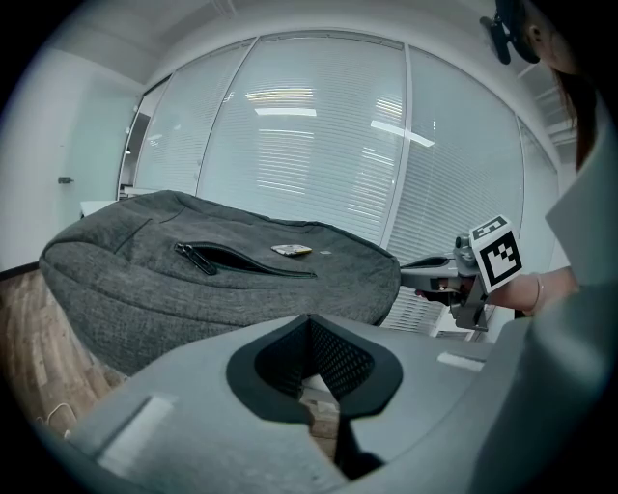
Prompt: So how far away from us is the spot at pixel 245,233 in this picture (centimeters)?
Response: I'd estimate 24.6 cm.

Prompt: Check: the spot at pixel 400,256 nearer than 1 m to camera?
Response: Yes

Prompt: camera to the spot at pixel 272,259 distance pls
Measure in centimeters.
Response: 19.7 cm, roughly.

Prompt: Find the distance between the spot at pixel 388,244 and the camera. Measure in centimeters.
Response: 64.5 cm.

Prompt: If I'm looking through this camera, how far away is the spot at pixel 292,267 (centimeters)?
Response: It's about 19.7 cm away.

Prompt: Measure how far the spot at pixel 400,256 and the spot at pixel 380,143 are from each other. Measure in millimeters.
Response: ~560 mm

